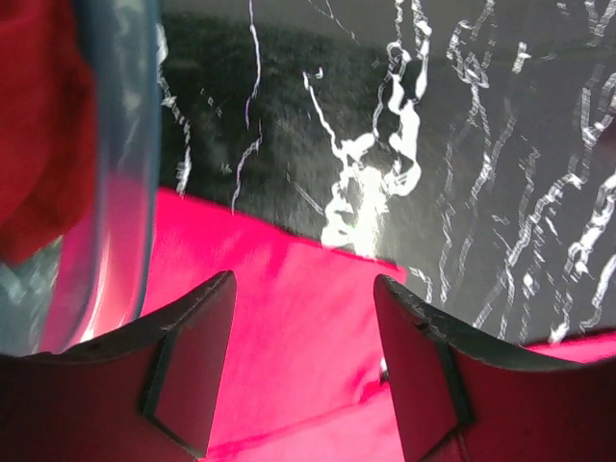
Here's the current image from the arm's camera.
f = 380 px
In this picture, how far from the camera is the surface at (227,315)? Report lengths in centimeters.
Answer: It's 14.0 cm away.
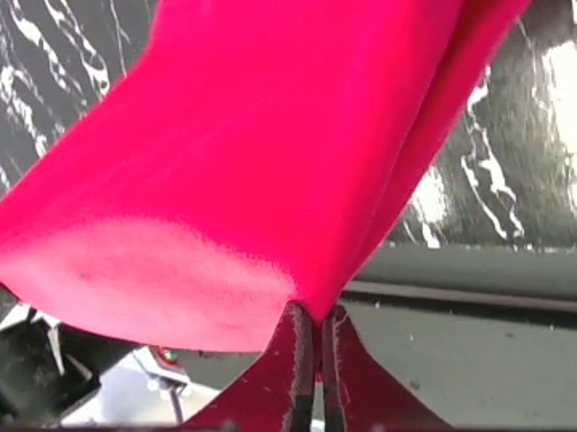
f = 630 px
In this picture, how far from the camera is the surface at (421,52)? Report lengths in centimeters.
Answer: It's 19.0 cm away.
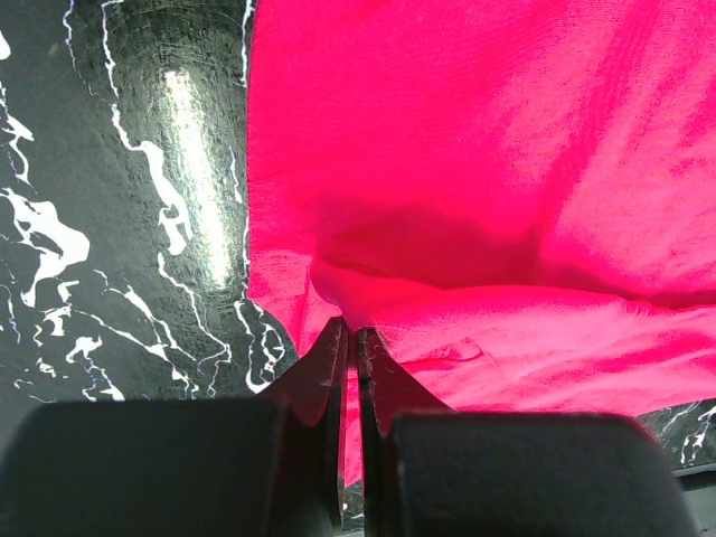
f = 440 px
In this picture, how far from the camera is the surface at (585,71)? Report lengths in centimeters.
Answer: It's 18.6 cm away.
